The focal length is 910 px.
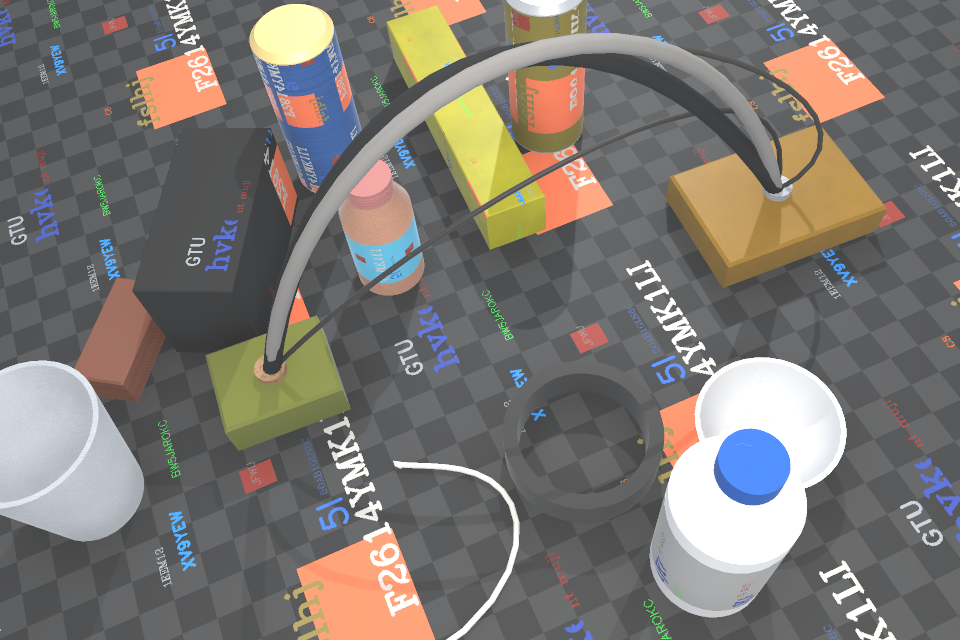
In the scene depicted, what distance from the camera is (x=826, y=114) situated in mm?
671

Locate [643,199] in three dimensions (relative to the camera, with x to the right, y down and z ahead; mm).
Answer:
(115, -85, 643)

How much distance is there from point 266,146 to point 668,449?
31.9cm

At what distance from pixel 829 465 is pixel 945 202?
0.771ft

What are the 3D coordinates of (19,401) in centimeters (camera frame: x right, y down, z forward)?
(-26.0, 4.6, 51.5)

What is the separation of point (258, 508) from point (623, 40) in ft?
1.110

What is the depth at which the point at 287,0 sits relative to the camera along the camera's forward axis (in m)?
0.780

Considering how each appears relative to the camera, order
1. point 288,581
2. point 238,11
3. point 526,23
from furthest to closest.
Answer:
point 238,11 > point 526,23 > point 288,581

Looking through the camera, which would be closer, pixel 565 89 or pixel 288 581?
pixel 288 581

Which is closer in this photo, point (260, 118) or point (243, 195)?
point (243, 195)

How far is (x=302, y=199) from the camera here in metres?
0.666

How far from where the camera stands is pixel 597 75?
2.323 ft

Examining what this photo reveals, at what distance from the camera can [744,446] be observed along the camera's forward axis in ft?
1.282

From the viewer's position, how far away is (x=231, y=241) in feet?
1.818

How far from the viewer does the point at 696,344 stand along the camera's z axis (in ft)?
1.906

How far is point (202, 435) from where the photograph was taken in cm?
57.3

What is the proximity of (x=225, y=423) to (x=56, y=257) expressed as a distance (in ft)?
0.714
